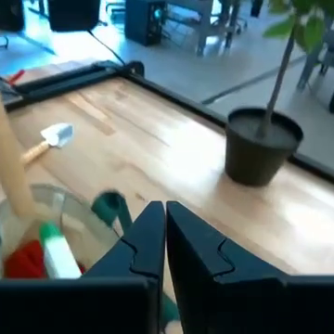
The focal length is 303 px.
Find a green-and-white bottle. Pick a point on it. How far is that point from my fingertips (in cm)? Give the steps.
Where the fingertips would meet: at (170, 215), depth ≈ 10.9 cm
Green-and-white bottle: at (57, 255), depth ≈ 19.8 cm
Forward = object depth − fingertip depth = 19.8 − 10.9 = 8.9 cm
Right of the fingertips ≈ -6.5 cm
Down from the fingertips ≈ 4.2 cm
Distance = √(forward² + right² + down²) = √(8.9² + (-6.5)² + 4.2²) = 11.8 cm
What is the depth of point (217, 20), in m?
3.582
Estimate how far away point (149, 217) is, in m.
0.090
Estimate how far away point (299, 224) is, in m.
0.449
